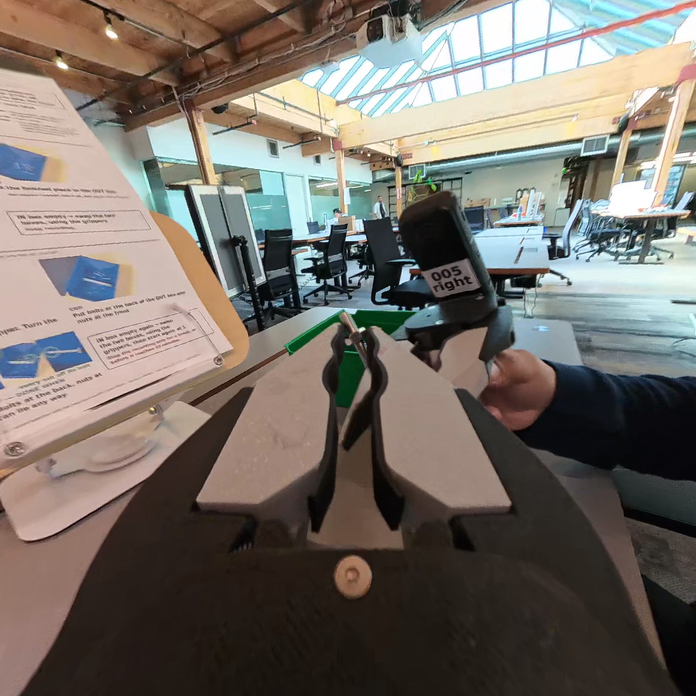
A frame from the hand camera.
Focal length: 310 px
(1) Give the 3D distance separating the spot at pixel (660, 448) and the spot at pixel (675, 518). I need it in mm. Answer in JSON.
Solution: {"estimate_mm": 128}
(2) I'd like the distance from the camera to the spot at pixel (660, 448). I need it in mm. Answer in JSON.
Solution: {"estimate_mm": 289}
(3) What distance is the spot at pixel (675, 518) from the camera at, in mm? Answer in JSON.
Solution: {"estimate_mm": 338}
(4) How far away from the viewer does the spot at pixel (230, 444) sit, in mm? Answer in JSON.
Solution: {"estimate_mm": 77}
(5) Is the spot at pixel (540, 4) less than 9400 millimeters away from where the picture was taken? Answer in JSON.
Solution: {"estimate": true}
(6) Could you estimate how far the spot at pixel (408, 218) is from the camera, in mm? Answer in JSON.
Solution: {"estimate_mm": 228}
